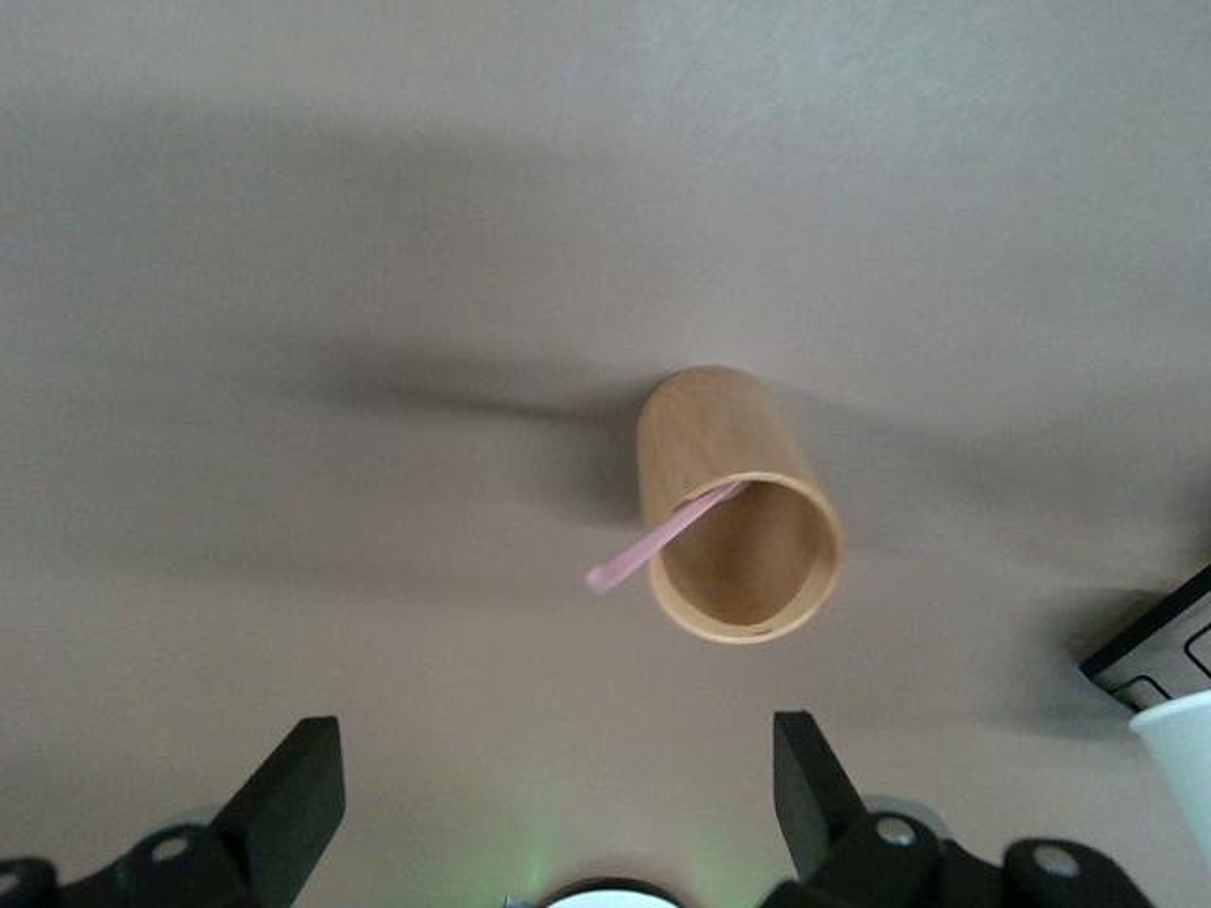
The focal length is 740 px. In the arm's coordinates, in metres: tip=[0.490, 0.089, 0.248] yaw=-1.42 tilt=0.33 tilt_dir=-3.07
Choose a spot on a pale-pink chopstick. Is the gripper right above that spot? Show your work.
Pale-pink chopstick: at (612, 572)
Where the gripper would land: (596, 367)
Gap right in the image ≈ 0.010 m
Gap up in the image ≈ -0.001 m
Image right, in the arm's axes = (cos(yaw), sin(yaw)) = (cos(-1.42), sin(-1.42)) = (0.150, -0.989)
Image up, in the arm's axes = (-sin(yaw), cos(yaw)) = (0.989, 0.150)
Move = gap right × image right + gap up × image up = 0.010 × (0.150, -0.989) + (-0.001) × (0.989, 0.150) = (0.001, -0.010) m
New position = tip + move = (0.490, 0.089) + (0.001, -0.010) = (0.491, 0.079) m
Length of the move = √(0.001² + (-0.010)²) = 0.010 m
Lined up (within 0.02 m)? 0.010 < 0.02, so yes
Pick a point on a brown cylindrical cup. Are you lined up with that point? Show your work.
Brown cylindrical cup: at (750, 572)
Where the gripper would land: (596, 367)
Gap right in the image ≈ 0.071 m
Gap up in the image ≈ -0.064 m
Image right, in the arm's axes = (cos(yaw), sin(yaw)) = (cos(-1.42), sin(-1.42)) = (0.150, -0.989)
Image up, in the arm's axes = (-sin(yaw), cos(yaw)) = (0.989, 0.150)
Move = gap right × image right + gap up × image up = 0.071 × (0.150, -0.989) + (-0.064) × (0.989, 0.150) = (-0.053, -0.080) m
New position = tip + move = (0.490, 0.089) + (-0.053, -0.080) = (0.437, 0.009) m
Length of the move = √((-0.053)² + (-0.080)²) = 0.096 m
Lined up (within 0.02 m)? 0.096 ≥ 0.02, so no
